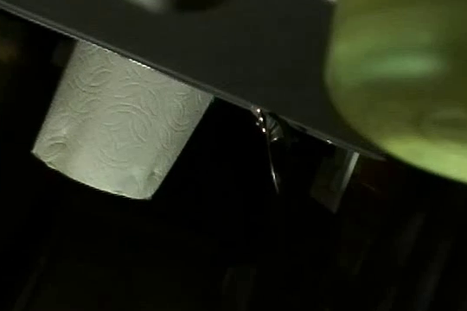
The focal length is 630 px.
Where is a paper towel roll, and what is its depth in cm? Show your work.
Location: (126, 111)
Opposite edges: (53, 98), (179, 153)
Size in the image = √((179 − 53)² + (153 − 98)²) = 137 px
Real size ≈ 12.8 cm
Distance from the camera = focal length × real size / size in the image = 630 × 12.8 / 137 = 58.9 cm
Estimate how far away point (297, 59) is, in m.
0.46
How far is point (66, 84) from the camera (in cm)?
60.3
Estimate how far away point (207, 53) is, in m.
0.44
